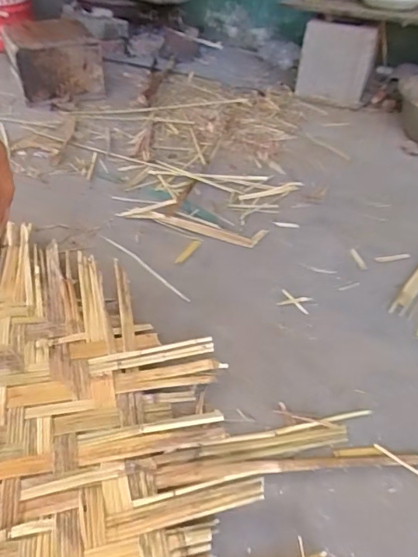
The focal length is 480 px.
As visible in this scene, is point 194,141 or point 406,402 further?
point 194,141

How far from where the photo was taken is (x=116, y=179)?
1.011 meters

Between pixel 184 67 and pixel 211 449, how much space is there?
1429mm

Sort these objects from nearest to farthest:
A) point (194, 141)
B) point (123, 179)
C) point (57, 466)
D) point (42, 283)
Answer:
point (57, 466) → point (42, 283) → point (123, 179) → point (194, 141)

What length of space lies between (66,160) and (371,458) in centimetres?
85.4

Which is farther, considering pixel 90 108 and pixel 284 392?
pixel 90 108

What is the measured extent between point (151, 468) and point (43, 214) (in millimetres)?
555

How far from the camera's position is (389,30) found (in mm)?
1275

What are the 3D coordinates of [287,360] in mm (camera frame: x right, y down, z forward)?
(103, 108, 637)

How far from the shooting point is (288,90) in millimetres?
1373

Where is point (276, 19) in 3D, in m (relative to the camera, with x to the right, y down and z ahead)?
(0.236, -0.902, 1.665)

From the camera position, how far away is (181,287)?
0.749m

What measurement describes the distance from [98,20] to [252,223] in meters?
1.229

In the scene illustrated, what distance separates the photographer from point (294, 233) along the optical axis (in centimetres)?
87.6

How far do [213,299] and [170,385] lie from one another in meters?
0.175

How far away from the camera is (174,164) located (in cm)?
105.7

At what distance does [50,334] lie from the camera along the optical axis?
0.639m

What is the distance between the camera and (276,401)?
582mm

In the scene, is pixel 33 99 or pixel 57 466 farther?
pixel 33 99

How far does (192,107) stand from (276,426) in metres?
0.953

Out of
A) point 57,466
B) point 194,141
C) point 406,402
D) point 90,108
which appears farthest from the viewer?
point 90,108

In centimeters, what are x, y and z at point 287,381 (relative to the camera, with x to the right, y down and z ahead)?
(9.9, 13.1, 60.8)

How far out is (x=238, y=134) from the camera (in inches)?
45.89
